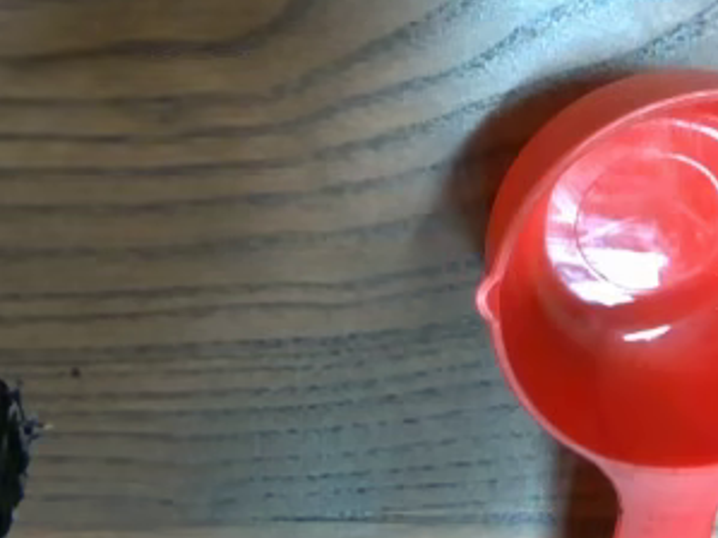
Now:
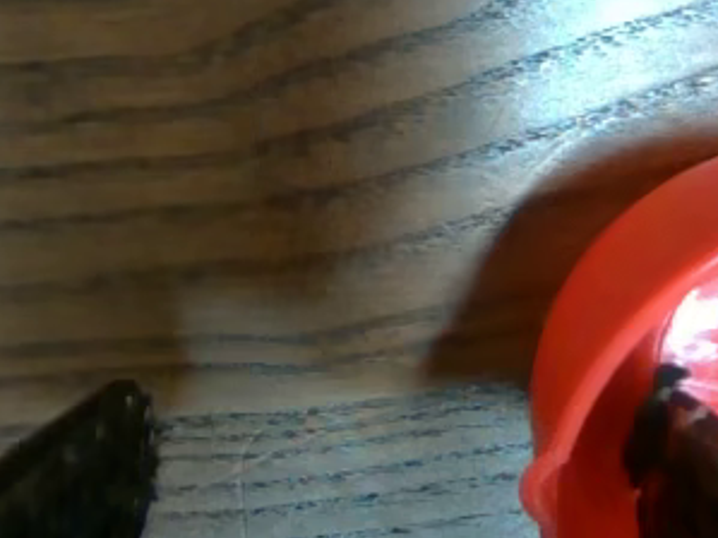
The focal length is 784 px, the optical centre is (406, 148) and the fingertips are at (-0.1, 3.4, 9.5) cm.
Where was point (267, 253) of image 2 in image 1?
[322, 225]
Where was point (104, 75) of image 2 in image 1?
[210, 105]
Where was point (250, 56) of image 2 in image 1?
[311, 93]
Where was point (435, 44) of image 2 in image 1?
[438, 85]
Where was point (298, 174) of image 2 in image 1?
[343, 171]
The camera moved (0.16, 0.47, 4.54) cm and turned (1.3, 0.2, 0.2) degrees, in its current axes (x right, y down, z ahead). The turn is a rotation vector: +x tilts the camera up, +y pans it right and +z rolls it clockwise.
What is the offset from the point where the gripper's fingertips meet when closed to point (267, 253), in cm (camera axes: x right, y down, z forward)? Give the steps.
In image 1: (322, 225)
Lens distortion: small
Without the rotation = (322, 225) rotated by (-1.3, -0.2, -0.2) degrees = (319, 243)
Shift in x = 319 - 267 = 52 px
Pixels from centre = 319 - 406 = -87 px
Depth = (focal length * move right - pixels from centre * move ahead) / shift = (784 * 0.16 - (-87) * 4.54) / 52 = (125.44 - (-394.98)) / 52 = 520.42 / 52 = 10.0 cm
Right of the camera = (x - centre x) * depth / focal length = (267 - 406) * 10.0 / 784 = -1.8 cm
Down from the camera = (y - centre y) * depth / focal length = (253 - 148) * 10.0 / 784 = 1.3 cm
Offset = (right, down, depth) - fingertips = (-1.8, 1.3, 10.0) - (-0.1, 3.4, 9.5) = (-1.7, -2.1, 0.5) cm
Between the fingers? maybe
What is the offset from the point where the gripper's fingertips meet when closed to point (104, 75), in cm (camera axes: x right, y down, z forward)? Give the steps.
In image 1: (210, 105)
Lens distortion: small
Without the rotation = (210, 105) rotated by (-1.3, -0.2, -0.2) degrees = (207, 123)
Shift in x = 207 - 104 = 103 px
Pixels from centre = 207 - 406 = -199 px
Depth = (focal length * move right - pixels from centre * move ahead) / shift = (784 * 0.16 - (-199) * 4.54) / 103 = (125.44 - (-903.46)) / 103 = 1028.9 / 103 = 10.0 cm
Right of the camera = (x - centre x) * depth / focal length = (104 - 406) * 10.0 / 784 = -3.9 cm
Down from the camera = (y - centre y) * depth / focal length = (75 - 148) * 10.0 / 784 = -0.9 cm
Offset = (right, down, depth) - fingertips = (-3.9, -0.9, 10.0) - (-0.1, 3.4, 9.5) = (-3.8, -4.3, 0.5) cm
Between the fingers? no
